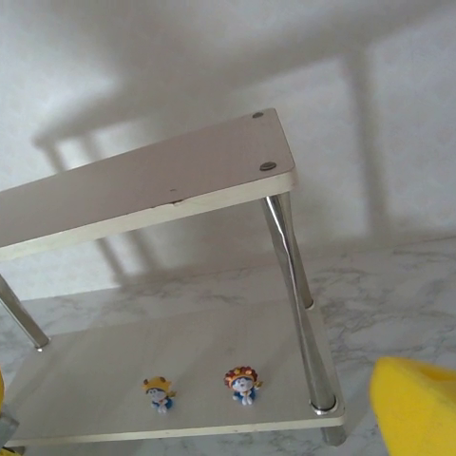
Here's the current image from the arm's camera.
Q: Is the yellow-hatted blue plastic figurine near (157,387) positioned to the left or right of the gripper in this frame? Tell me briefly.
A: From what I can see, left.
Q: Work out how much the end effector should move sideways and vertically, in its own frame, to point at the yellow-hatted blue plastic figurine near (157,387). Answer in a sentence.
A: It's 3.5 cm to the left and 29.1 cm down in the gripper's frame.
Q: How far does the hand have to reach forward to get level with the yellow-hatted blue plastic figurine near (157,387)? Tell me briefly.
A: The yellow-hatted blue plastic figurine near (157,387): 26.4 cm.
